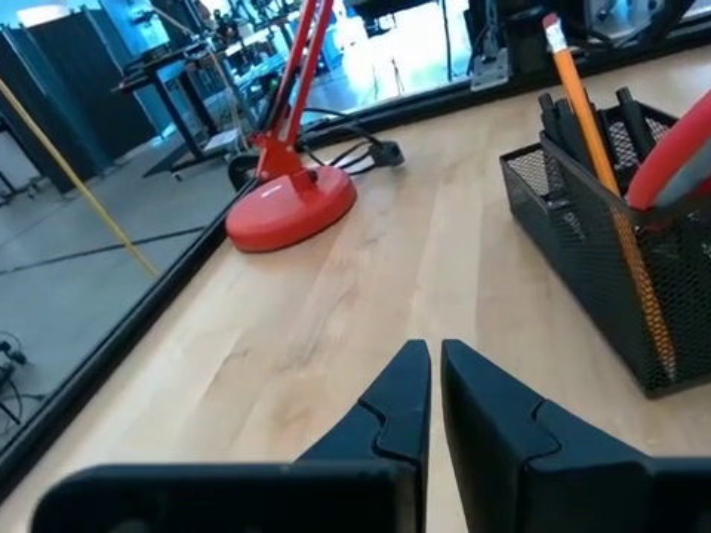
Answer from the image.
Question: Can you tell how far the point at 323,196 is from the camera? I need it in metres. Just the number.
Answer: 0.494

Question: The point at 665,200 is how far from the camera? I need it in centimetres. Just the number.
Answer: 16.5

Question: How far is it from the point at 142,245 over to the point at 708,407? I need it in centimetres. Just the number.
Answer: 338.8

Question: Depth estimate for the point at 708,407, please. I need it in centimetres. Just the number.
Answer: 19.8

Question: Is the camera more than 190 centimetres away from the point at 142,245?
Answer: Yes

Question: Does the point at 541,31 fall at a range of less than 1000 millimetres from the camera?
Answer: Yes

